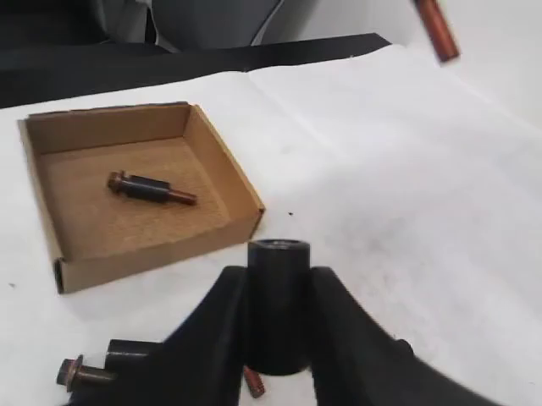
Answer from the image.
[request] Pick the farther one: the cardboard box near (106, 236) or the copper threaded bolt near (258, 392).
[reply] The cardboard box
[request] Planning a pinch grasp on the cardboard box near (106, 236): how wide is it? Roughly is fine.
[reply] 16 cm
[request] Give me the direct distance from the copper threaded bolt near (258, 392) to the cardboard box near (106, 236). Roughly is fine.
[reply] 16 cm
